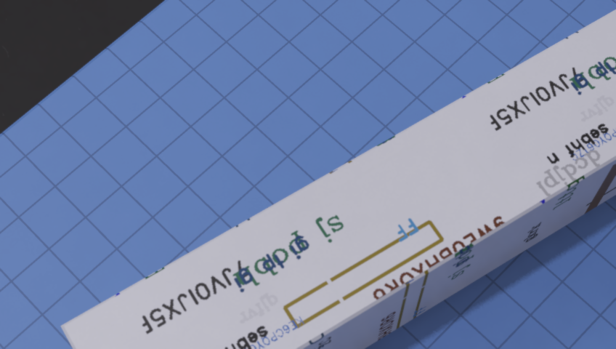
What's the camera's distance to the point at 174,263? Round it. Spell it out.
Thirty-one centimetres
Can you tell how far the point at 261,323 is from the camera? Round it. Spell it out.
Thirty-one centimetres
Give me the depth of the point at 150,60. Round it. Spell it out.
Thirty-nine centimetres
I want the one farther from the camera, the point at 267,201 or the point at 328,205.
The point at 267,201
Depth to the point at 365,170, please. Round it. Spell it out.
Thirty-three centimetres
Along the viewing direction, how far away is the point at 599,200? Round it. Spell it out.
Thirty-six centimetres
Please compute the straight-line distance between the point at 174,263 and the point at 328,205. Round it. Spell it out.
Five centimetres
